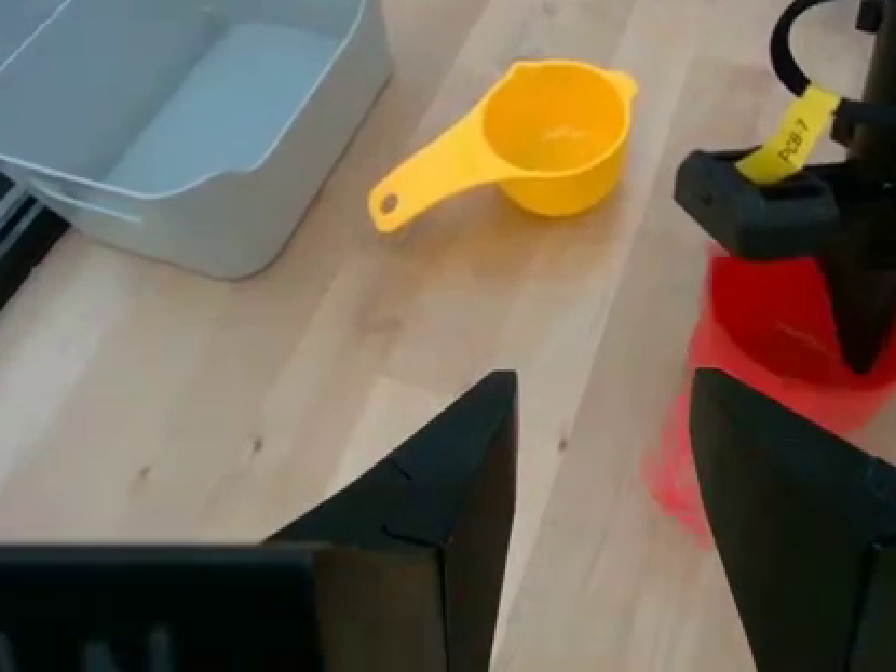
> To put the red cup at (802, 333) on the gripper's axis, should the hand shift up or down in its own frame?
down
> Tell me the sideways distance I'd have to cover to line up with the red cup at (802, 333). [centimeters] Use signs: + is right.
+10.1
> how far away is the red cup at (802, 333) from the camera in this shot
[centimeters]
30.5
